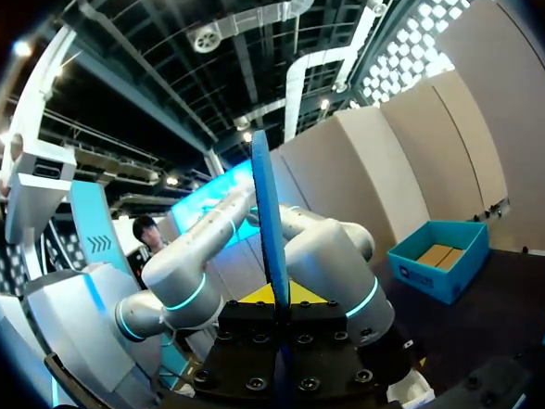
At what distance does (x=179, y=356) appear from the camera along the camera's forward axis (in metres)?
1.776

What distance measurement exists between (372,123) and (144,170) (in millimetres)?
6739

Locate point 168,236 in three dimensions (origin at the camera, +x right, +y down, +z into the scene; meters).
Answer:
(-1.324, 0.398, 2.198)

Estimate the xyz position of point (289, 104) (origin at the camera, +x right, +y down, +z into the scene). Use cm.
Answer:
(55.4, -348.0, 613.4)

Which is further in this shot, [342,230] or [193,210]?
[193,210]

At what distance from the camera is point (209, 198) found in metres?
1.823

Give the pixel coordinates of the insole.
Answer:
(271, 232)

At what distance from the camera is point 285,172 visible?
2.029 m

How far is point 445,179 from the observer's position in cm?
158.2

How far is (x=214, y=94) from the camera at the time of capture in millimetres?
5359

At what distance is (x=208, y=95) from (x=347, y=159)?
5.390 m

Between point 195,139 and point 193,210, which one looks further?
point 195,139

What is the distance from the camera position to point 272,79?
5427 mm

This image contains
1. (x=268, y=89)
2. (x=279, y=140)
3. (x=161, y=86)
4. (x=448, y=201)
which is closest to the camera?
(x=448, y=201)

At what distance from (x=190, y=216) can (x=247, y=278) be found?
2.960ft

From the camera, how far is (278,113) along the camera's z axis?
7042mm

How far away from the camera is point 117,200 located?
526.1cm

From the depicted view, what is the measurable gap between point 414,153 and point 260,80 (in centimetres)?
530.2
